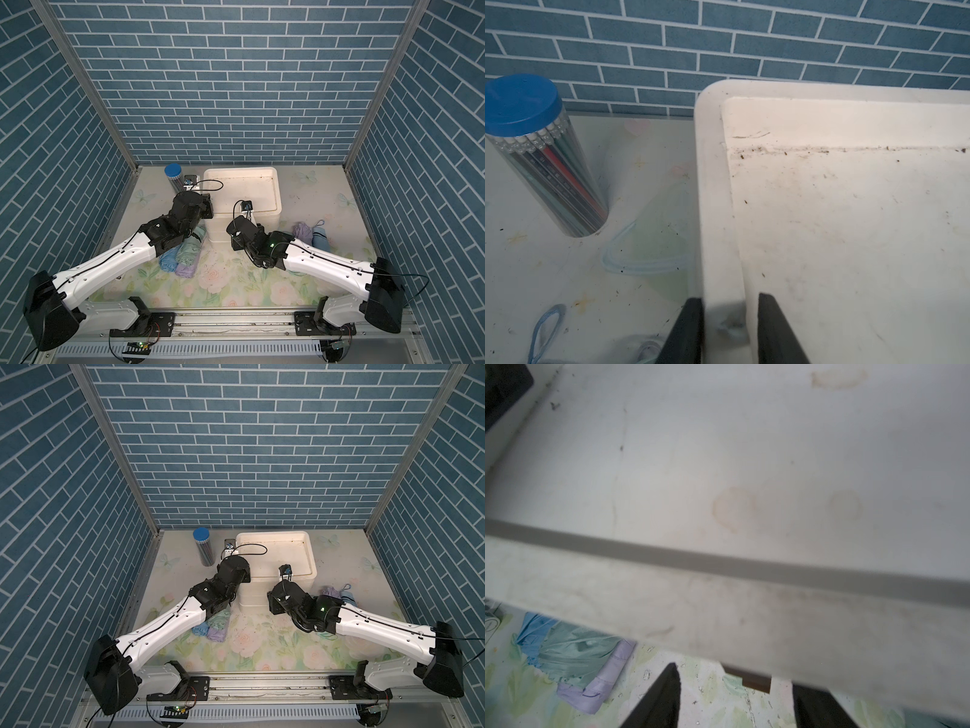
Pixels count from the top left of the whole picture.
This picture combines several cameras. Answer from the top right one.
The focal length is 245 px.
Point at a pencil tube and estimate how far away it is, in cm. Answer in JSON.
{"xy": [538, 153], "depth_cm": 23.3}
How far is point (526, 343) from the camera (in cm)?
27.2
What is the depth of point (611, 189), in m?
0.400
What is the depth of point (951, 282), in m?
0.121
